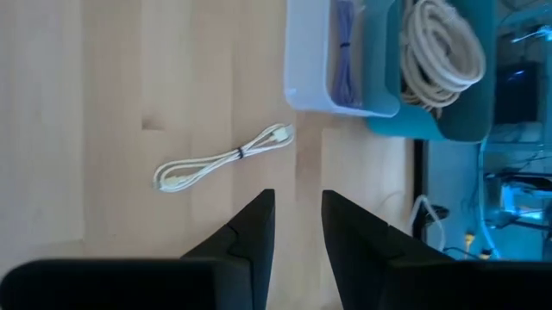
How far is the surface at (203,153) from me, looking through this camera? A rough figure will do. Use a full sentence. From where the picture was taken, the surface at (203,153) is about 30 cm away.
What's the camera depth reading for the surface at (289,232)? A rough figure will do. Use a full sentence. Looking through the camera, the surface at (289,232) is about 37 cm away.
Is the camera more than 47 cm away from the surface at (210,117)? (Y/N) N.
